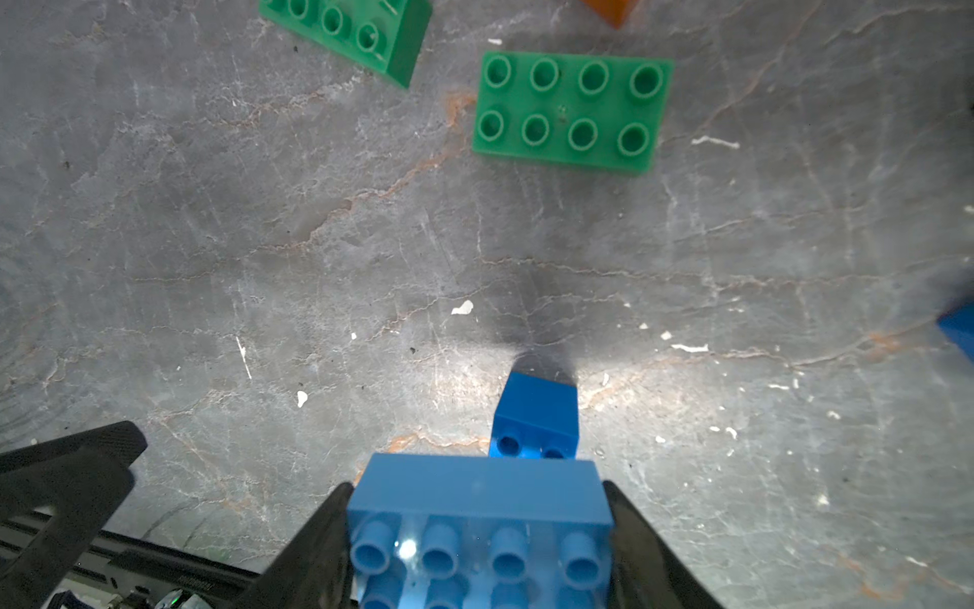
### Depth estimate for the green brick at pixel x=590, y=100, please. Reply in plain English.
The distance between the lens and the green brick at pixel x=590, y=100 is 11.4 centimetres.

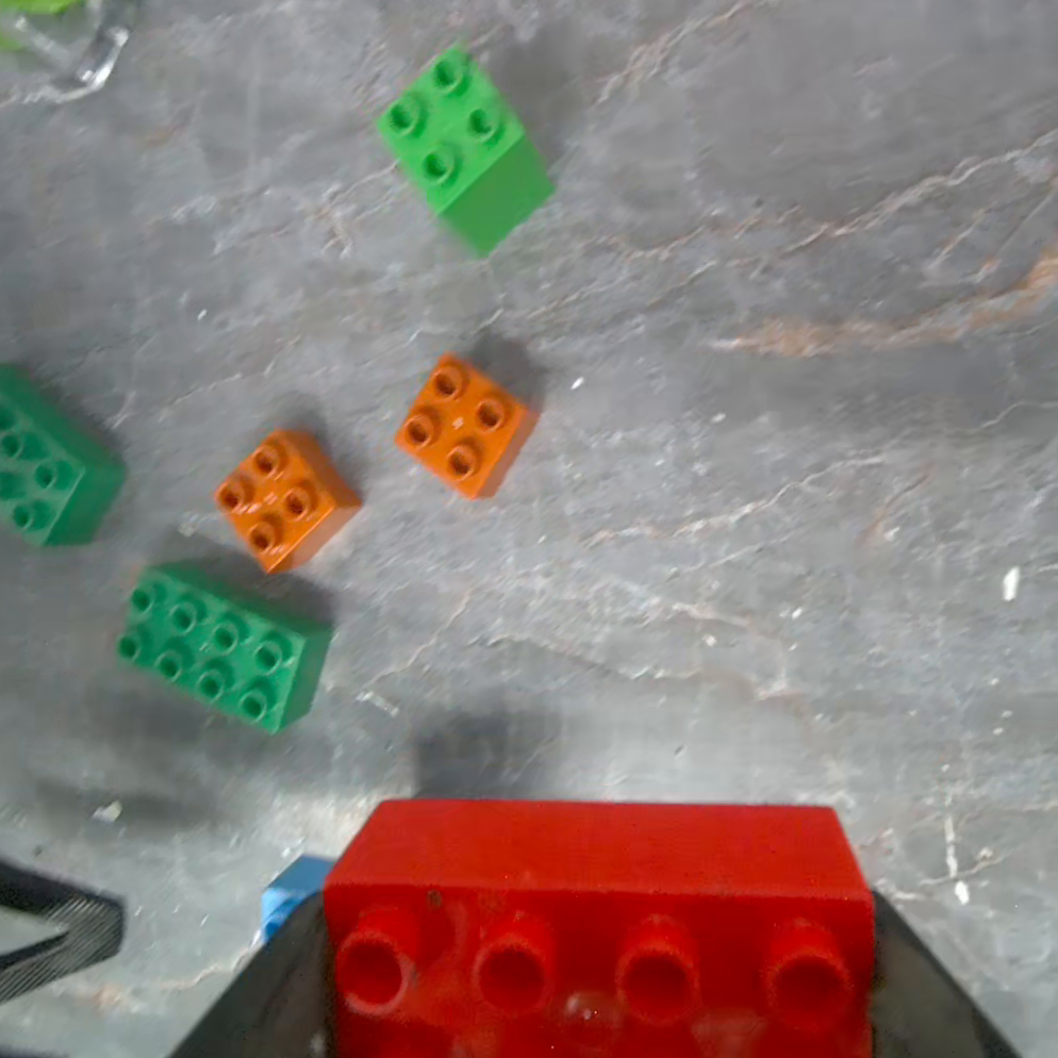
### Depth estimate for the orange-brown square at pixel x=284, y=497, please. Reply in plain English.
The distance between the lens and the orange-brown square at pixel x=284, y=497 is 22.6 centimetres.

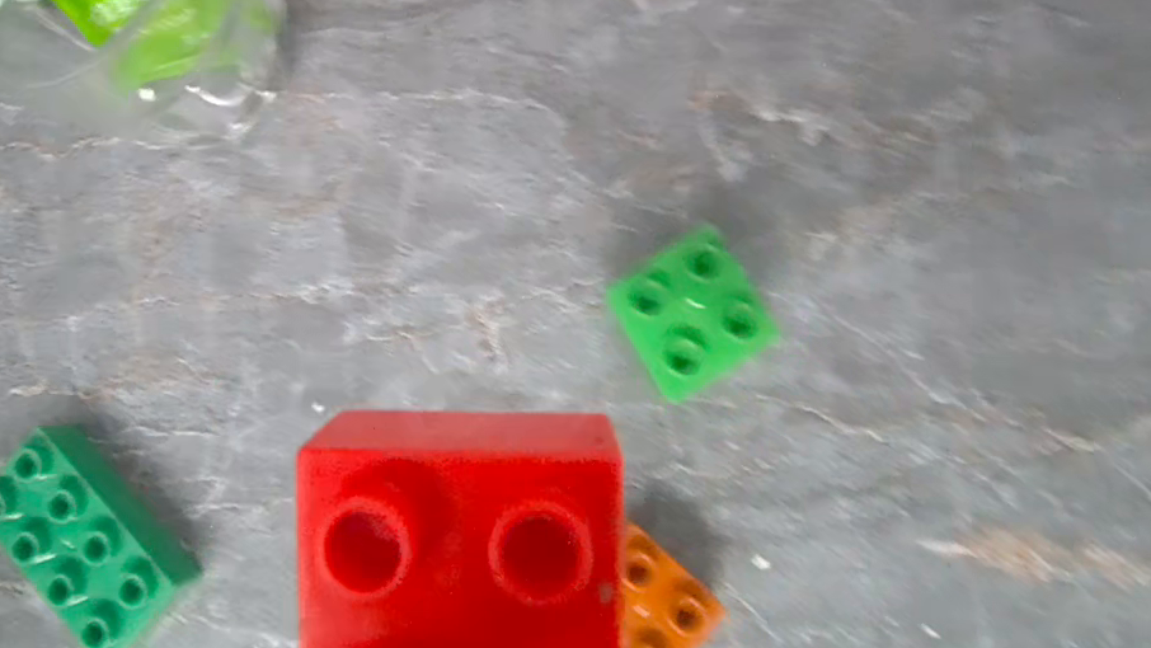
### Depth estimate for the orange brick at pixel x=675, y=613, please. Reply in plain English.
The distance between the lens and the orange brick at pixel x=675, y=613 is 22.6 centimetres.

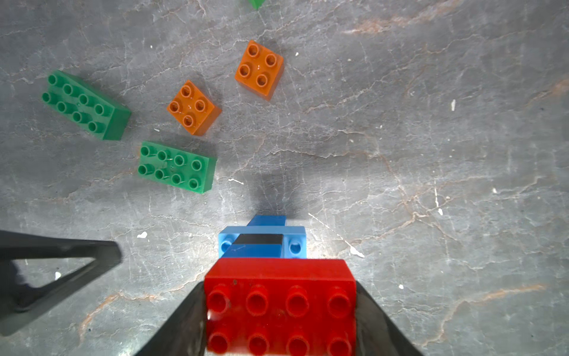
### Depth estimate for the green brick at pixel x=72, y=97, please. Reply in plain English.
The distance between the lens and the green brick at pixel x=72, y=97 is 17.9 centimetres.

